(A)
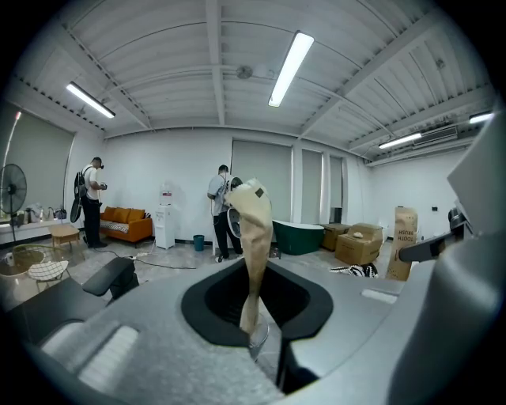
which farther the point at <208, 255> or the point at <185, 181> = the point at <185, 181>
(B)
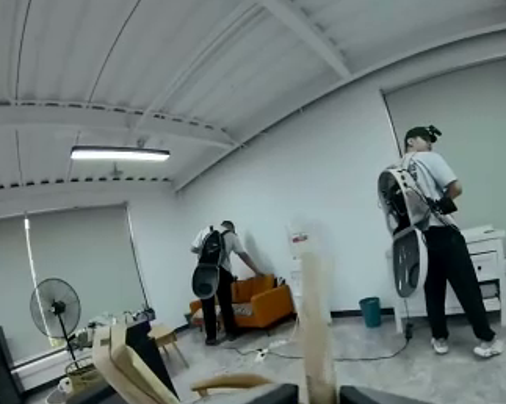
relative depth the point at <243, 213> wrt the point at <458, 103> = 1.9 m
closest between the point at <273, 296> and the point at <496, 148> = the point at <496, 148>
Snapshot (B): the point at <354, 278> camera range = 2.5 m
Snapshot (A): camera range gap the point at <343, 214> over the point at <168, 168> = 0.8 m
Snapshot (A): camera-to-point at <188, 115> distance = 2.2 m
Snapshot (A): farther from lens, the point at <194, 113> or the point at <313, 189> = the point at <313, 189>
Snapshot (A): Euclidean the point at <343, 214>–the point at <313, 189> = 1.4 m
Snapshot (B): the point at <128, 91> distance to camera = 2.5 m
